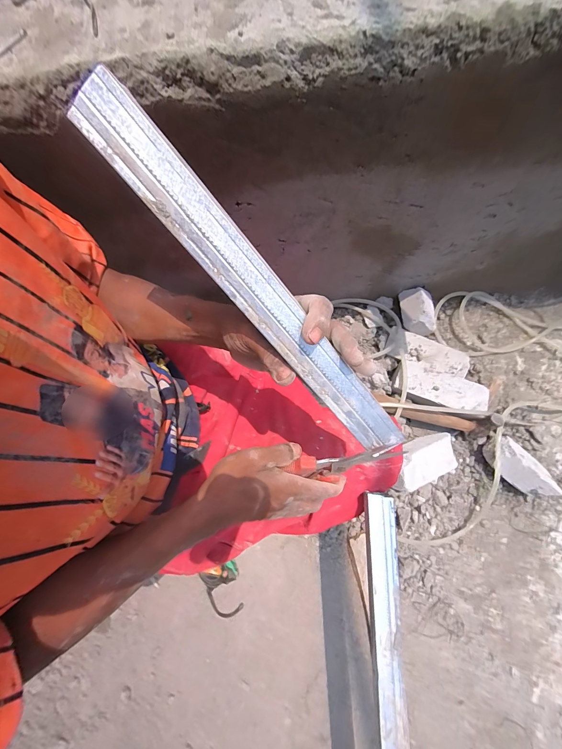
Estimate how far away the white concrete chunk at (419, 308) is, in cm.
72.0
